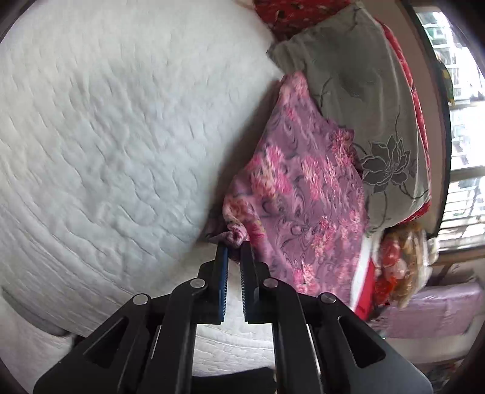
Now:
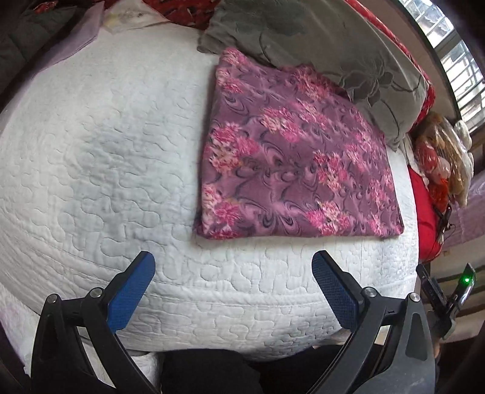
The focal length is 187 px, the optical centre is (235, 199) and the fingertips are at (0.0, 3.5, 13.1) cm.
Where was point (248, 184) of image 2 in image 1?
[265, 220]
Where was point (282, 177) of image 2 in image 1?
[292, 229]
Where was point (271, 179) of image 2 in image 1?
[283, 225]
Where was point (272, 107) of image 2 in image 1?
[311, 154]
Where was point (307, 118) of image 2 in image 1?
[327, 180]
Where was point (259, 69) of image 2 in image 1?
[312, 110]
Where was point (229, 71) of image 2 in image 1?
[291, 95]
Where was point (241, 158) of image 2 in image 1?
[277, 191]
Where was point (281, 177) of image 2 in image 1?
[291, 228]
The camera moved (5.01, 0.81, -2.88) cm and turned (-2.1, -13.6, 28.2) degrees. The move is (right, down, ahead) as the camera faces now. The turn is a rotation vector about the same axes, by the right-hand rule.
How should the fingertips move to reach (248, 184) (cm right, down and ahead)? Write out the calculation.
Same point in image 1: (265, 220)
Lens distortion: small
With the camera's turn undone = (265, 220) rotated by (2.1, 13.6, -28.2) degrees = (317, 186)
Parallax in x = 317 − 248 = 69 px
Pixels from centre = 317 − 235 = 82 px
Depth = (focal length × move right − pixels from centre × move ahead) / parallax = (187 × 5.01 − 82 × (-2.88)) / 69 = (936.87 − (-236.16)) / 69 = 1173.03 / 69 = 17.0 cm
Right of the camera = (x − centre x) × depth / focal length = (248 − 235) × 17.0 / 187 = 1.2 cm
Down from the camera = (y − centre y) × depth / focal length = (184 − 199) × 17.0 / 187 = -1.4 cm
Offset = (right, down, depth) − fingertips = (1.2, -1.4, 17.0) − (0.0, 3.5, 13.1) = (1.2, -4.9, 3.9) cm
Between the fingers? no
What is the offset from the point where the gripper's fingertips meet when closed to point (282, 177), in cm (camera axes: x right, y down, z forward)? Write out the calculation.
Same point in image 1: (292, 229)
Lens distortion: small
With the camera's turn undone = (292, 229) rotated by (2.1, 13.6, -28.2) degrees = (350, 180)
Parallax in x = 350 − 282 = 68 px
Pixels from centre = 350 − 235 = 115 px
Depth = (focal length × move right − pixels from centre × move ahead) / parallax = (187 × 5.01 − 115 × (-2.88)) / 68 = (936.87 − (-331.2)) / 68 = 1268.07 / 68 = 18.6 cm
Right of the camera = (x − centre x) × depth / focal length = (282 − 235) × 18.6 / 187 = 4.7 cm
Down from the camera = (y − centre y) × depth / focal length = (177 − 199) × 18.6 / 187 = -2.2 cm
Offset = (right, down, depth) − fingertips = (4.7, -2.2, 18.6) − (0.0, 3.5, 13.1) = (4.7, -5.7, 5.5) cm
Between the fingers? no
